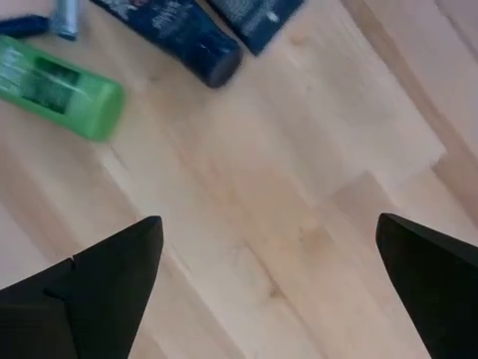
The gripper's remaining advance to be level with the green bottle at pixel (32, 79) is 0.09 m.
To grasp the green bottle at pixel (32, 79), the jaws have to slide left.
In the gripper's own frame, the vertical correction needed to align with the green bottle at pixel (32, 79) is 0.04 m up.
